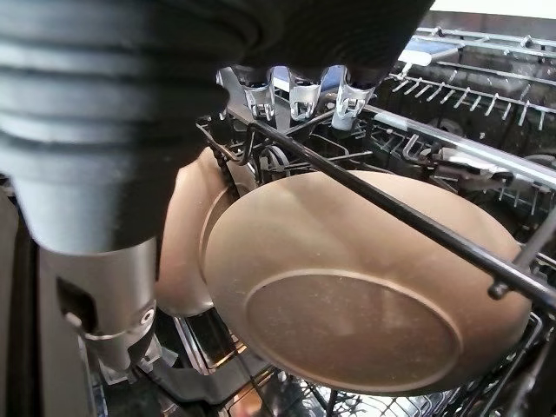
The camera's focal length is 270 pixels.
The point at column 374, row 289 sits 0.126 metres from the camera.
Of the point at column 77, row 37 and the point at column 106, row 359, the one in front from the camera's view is the point at column 77, row 37.
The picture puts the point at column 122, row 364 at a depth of 0.102 metres.
